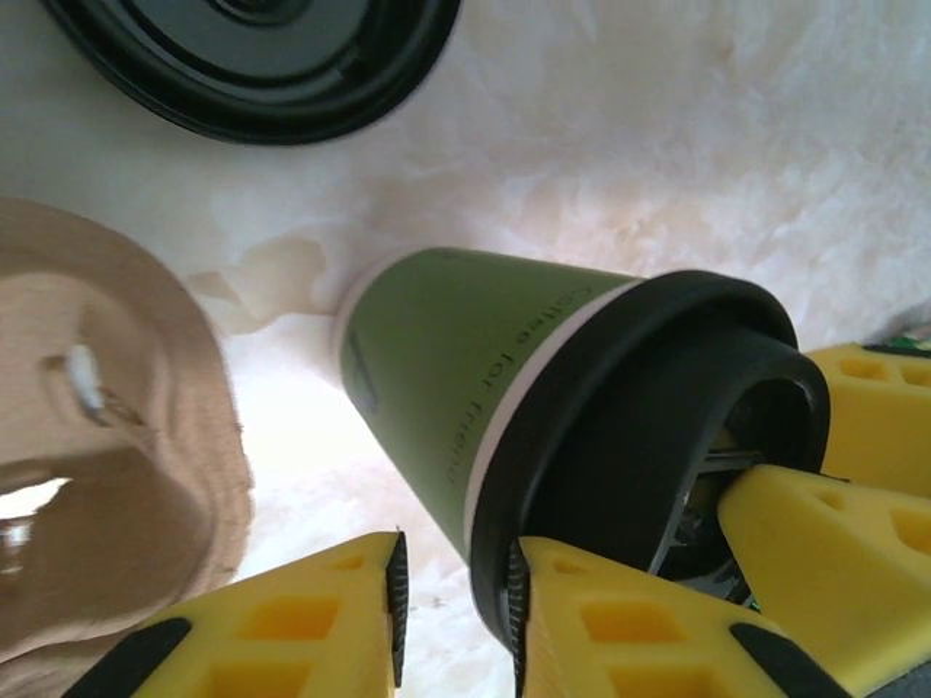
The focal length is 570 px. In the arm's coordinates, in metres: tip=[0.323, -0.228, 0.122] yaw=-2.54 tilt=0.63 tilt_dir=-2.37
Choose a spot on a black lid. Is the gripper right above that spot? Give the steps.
Black lid: pixel (243, 71)
Going straight down, the gripper lands at: (259, 367)
Gap right in the picture ~ -0.001 m
Gap up in the picture ~ 0.080 m
Picture right, in the arm's axes = (cos(yaw), sin(yaw)) = (cos(-2.54), sin(-2.54)) = (-0.824, -0.566)
Picture up, in the arm's axes = (-sin(yaw), cos(yaw)) = (0.566, -0.824)
Move = gap right * picture right + gap up * picture up = -0.001 * (-0.824, -0.566) + 0.080 * (0.566, -0.824) = (0.046, -0.065) m
New position = tip + move = (0.323, -0.228) + (0.046, -0.065) = (0.369, -0.293) m
Length of the move = sqrt(0.046**2 + (-0.065)**2) = 0.080 m
Lined up (within 0.02 m)? 0.080 >= 0.02, so no
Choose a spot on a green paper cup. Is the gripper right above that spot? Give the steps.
Green paper cup: pixel (554, 400)
Going straight down, the gripper lands at: (259, 367)
Gap right in the picture ~ 0.019 m
Gap up in the picture ~ 0.024 m, after correcting for the viewing angle (in raw pixels, the point is below the landing spot)
Picture right, in the arm's axes = (cos(yaw), sin(yaw)) = (cos(-2.54), sin(-2.54)) = (-0.824, -0.566)
Picture up, in the arm's axes = (-sin(yaw), cos(yaw)) = (0.566, -0.824)
Move = gap right * picture right + gap up * picture up = 0.019 * (-0.824, -0.566) + 0.024 * (0.566, -0.824) = (-0.002, -0.031) m
New position = tip + move = (0.323, -0.228) + (-0.002, -0.031) = (0.321, -0.259) m
Length of the move = sqrt((-0.002)**2 + (-0.031)**2) = 0.031 m
Lined up (within 0.02 m)? 0.031 >= 0.02, so no
